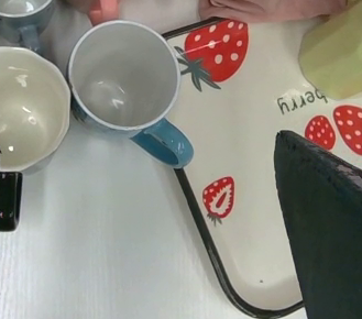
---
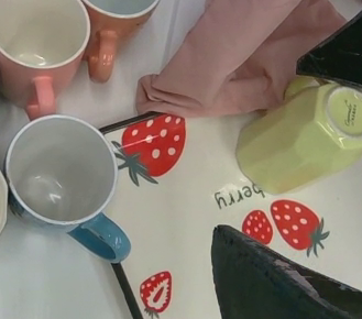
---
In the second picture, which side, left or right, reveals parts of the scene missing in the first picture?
right
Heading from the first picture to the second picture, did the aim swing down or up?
up
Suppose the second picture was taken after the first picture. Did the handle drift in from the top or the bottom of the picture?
the top
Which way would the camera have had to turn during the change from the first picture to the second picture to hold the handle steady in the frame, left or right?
left
